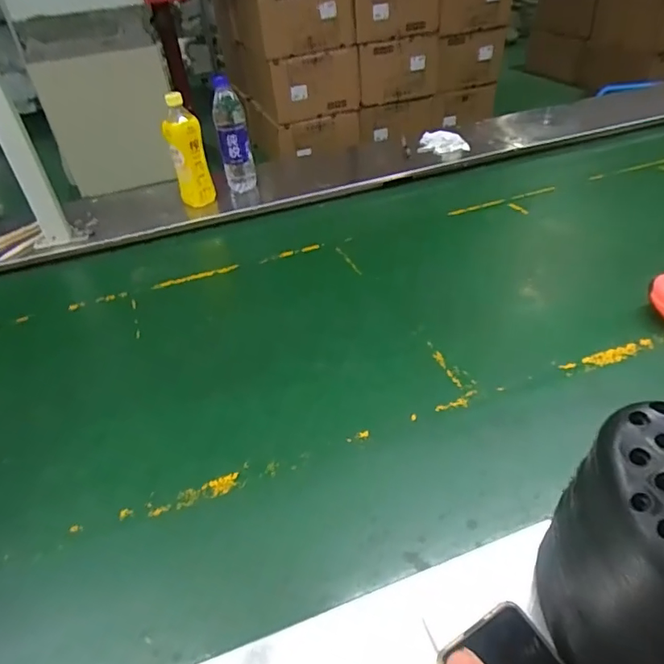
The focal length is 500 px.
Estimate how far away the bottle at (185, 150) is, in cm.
101.9
